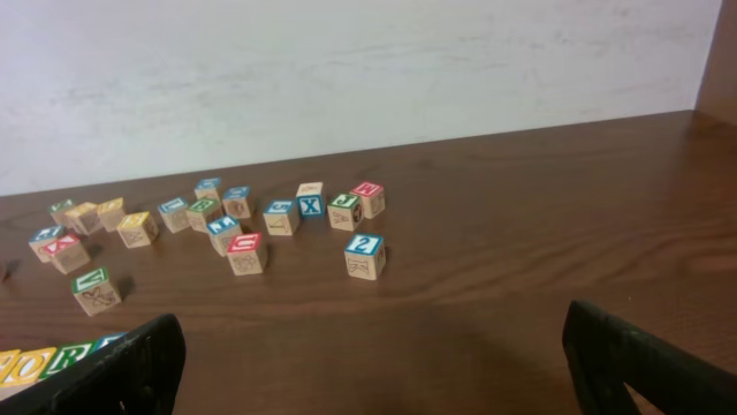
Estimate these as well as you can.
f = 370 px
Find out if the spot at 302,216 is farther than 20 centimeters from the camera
Yep.
